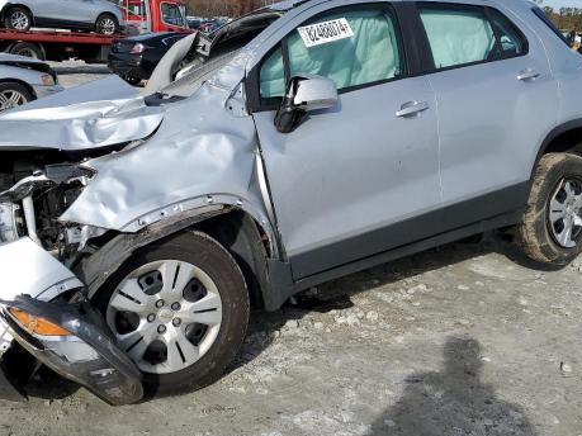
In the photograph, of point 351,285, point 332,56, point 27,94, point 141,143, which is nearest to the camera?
point 141,143

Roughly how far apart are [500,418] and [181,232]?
1692mm

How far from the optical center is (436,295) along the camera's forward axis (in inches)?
185

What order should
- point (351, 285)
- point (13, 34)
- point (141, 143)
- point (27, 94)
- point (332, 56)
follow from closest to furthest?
point (141, 143)
point (332, 56)
point (351, 285)
point (27, 94)
point (13, 34)

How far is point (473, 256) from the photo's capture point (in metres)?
5.52

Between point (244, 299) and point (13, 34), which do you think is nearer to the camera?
point (244, 299)

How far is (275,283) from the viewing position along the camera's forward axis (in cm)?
359

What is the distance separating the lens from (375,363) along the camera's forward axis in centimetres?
377

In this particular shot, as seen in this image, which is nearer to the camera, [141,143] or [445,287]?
[141,143]

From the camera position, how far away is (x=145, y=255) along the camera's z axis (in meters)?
3.13

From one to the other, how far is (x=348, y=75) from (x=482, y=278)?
1984 mm

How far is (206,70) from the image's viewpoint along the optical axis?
4.01 m

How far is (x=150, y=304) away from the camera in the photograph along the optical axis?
3.20 meters

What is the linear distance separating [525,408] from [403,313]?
1146 mm

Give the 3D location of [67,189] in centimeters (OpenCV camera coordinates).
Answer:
(-107, -14, 331)

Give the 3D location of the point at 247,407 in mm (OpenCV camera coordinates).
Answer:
(-205, 896, 3339)

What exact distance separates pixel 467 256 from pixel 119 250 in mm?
3243

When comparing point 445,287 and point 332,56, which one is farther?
point 445,287

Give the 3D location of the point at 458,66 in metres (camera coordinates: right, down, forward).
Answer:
(1.03, -0.93, 4.34)

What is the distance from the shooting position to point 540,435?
10.4 ft

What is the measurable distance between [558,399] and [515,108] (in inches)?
73.8

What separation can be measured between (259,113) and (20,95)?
790 cm

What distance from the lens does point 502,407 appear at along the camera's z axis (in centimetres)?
338
